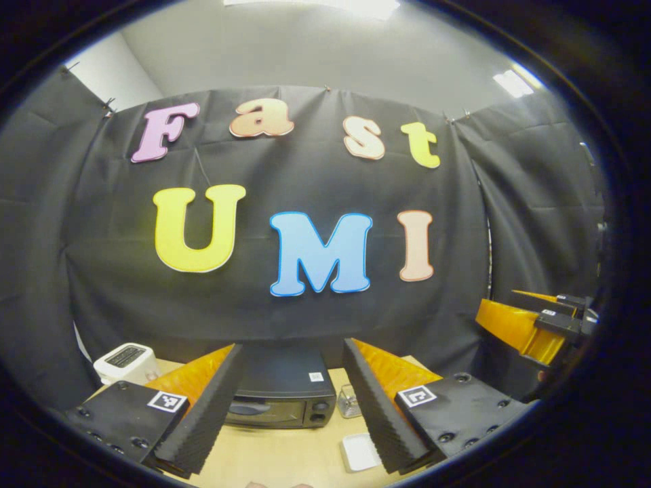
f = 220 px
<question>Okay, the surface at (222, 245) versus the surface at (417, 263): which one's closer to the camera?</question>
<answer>The surface at (222, 245).</answer>
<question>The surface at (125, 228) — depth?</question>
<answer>56.4cm.</answer>
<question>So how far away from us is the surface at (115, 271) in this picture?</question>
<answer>54.6cm.</answer>
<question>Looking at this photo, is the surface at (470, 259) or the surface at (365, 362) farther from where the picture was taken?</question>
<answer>The surface at (470, 259).</answer>
